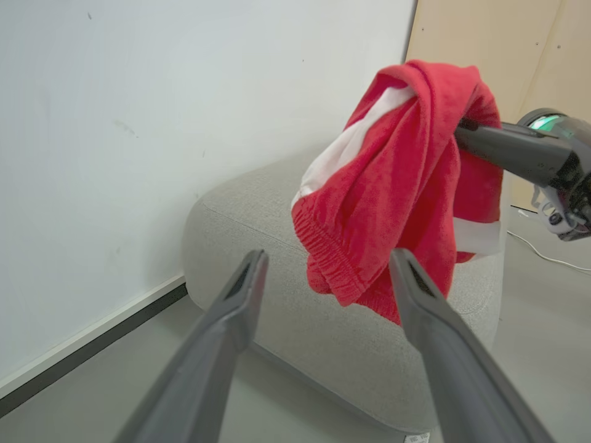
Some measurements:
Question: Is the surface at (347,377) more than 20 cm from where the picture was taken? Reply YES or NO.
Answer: YES

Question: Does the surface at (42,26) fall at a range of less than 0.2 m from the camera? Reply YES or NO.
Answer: NO

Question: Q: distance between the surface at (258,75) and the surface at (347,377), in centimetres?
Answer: Roughly 69.8 cm in a straight line.

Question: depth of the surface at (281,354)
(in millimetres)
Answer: I'd estimate 520 mm.

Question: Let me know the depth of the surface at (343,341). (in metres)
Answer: Roughly 0.419 m.

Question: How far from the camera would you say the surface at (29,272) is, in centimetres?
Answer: About 49.2 cm from the camera.

